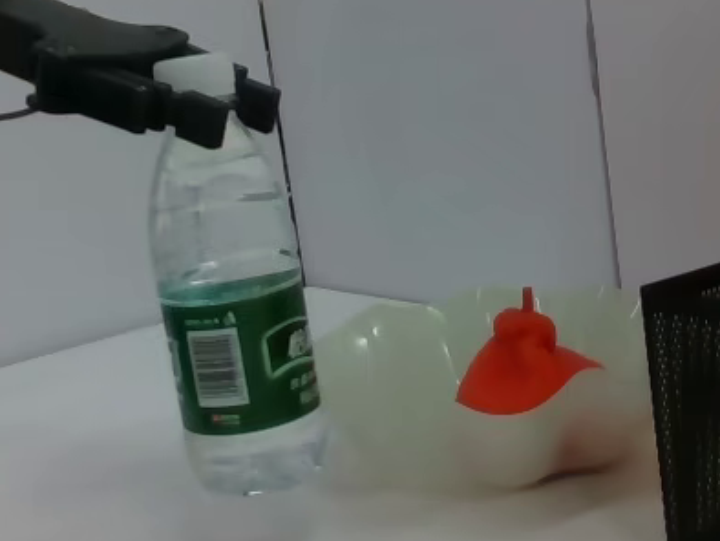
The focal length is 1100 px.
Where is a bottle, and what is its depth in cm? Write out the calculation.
Pixel: (225, 264)
Edge pixels: (205, 148), (268, 490)
Span in pixels = √((268 - 205)² + (490 - 148)²) = 348 px
True span ≈ 13.9 cm
Distance = focal length · true span / span in pixels = 1100 · 13.9 / 348 = 43.9 cm
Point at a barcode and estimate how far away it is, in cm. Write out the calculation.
Pixel: (214, 351)
Edge pixels: (211, 331), (224, 407)
Span in pixels = √((224 - 211)² + (407 - 331)²) = 77 px
True span ≈ 3.1 cm
Distance = focal length · true span / span in pixels = 1100 · 3.1 / 77 = 44.3 cm
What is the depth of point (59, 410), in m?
0.766
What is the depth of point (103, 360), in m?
0.887
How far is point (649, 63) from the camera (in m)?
0.685
